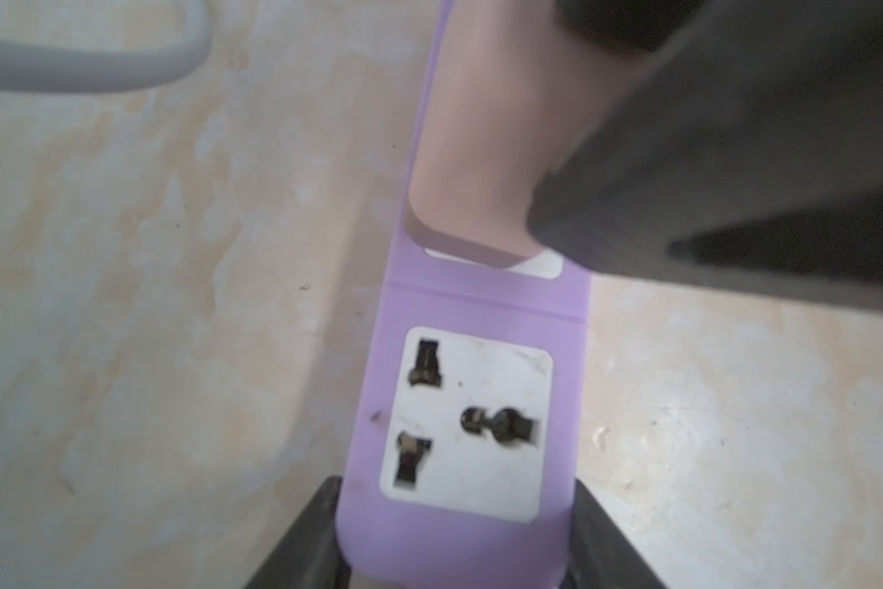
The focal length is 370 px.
From the viewpoint of this photo, the short lilac power strip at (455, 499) is 6.9 centimetres away.
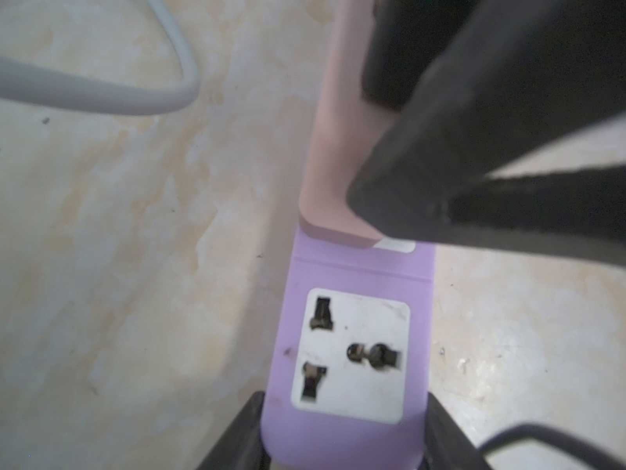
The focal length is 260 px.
From the viewpoint of this photo, the short lilac power strip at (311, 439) is 6.8 centimetres away.
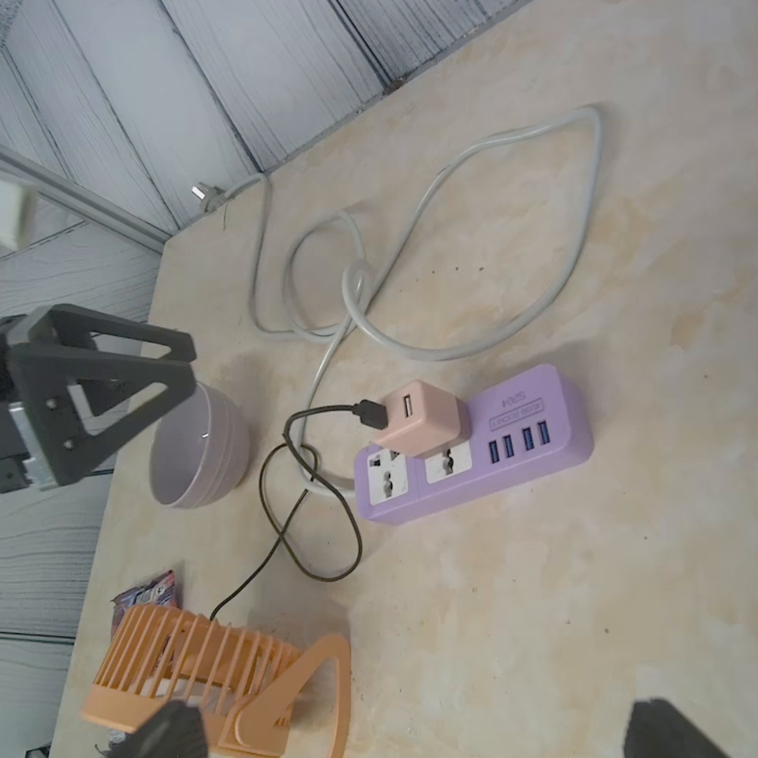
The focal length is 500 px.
From the viewpoint of this photo, the lilac power strip is 26.8 centimetres away.
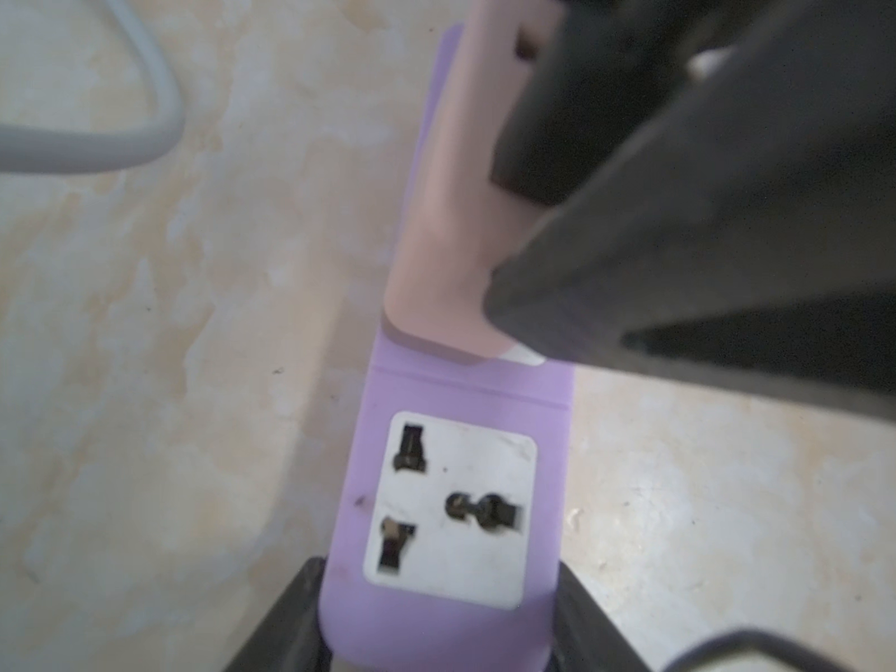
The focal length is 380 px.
From the viewpoint of this photo, the short lilac power strip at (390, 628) is 6.8 centimetres away.
